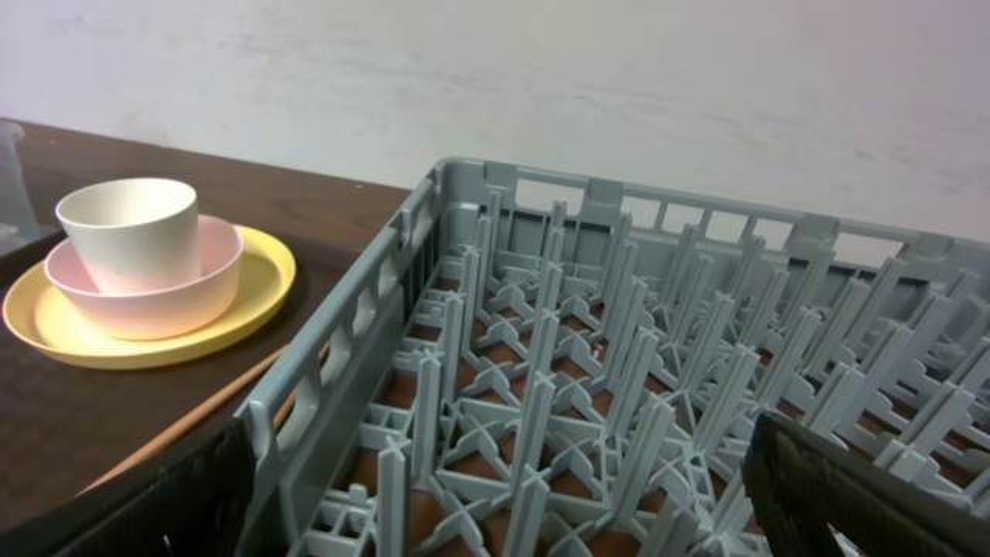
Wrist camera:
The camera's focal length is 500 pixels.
**To get the white cup closer to the gripper, should someone slide it right or left in the camera image?**
right

**From the camera's view, is it false that the white cup is to the left of the gripper?**
no

**Poking the pale pink bowl at 160,314 so it moves away from the image's vertical centre line: left or right side?**
right

